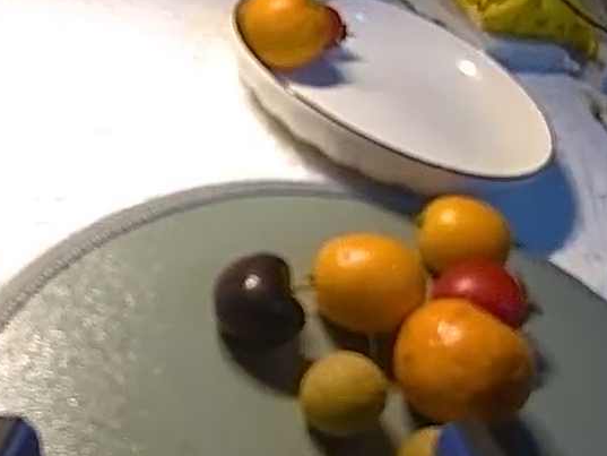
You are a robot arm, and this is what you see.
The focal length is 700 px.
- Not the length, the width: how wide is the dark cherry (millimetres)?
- 24 millimeters.
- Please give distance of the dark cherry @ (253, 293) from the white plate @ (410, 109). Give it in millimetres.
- 204 millimeters.
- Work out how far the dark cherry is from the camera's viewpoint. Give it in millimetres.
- 199 millimeters.
